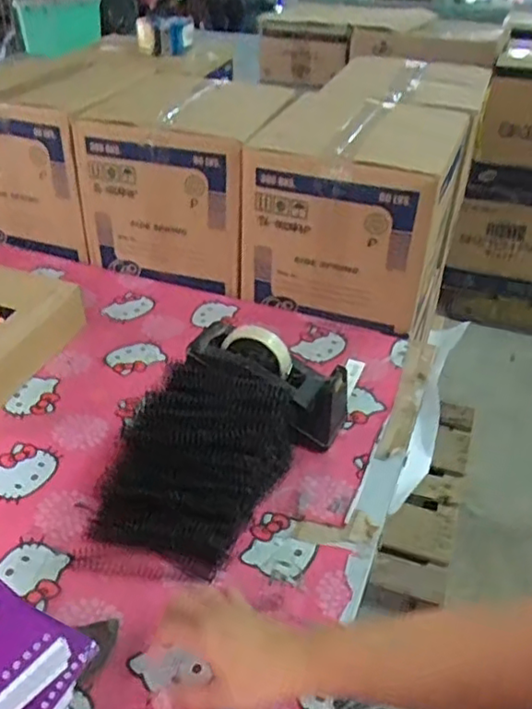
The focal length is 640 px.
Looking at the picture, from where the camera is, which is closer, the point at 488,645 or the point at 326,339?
the point at 488,645

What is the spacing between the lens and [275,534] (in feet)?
2.252

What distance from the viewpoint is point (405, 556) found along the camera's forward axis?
139.4cm

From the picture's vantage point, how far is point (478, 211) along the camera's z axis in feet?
6.763

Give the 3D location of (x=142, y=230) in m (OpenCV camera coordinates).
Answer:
(-0.200, -0.200, 1.032)

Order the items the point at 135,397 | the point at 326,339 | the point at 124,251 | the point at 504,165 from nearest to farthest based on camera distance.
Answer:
the point at 135,397
the point at 326,339
the point at 124,251
the point at 504,165

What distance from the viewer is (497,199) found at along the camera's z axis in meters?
2.005

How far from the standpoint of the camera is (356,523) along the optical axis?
696 millimetres

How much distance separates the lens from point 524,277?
2.094 meters

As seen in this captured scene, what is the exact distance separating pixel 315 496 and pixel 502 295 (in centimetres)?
161.3

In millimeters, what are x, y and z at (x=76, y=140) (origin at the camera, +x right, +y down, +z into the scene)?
(-289, -325, 965)

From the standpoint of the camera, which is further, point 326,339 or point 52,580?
point 326,339

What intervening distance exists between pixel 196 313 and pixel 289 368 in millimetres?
292

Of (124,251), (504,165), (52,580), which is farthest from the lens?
(504,165)

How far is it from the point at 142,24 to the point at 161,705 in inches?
46.29

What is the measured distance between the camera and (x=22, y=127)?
989mm

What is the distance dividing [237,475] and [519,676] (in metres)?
0.322

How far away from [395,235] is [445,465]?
2.842 feet

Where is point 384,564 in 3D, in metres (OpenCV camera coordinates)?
(0.253, 0.448, 1.363)

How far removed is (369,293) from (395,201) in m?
0.154

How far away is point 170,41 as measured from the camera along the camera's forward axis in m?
1.274

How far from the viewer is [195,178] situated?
36.89 inches

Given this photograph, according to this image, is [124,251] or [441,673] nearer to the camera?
[441,673]
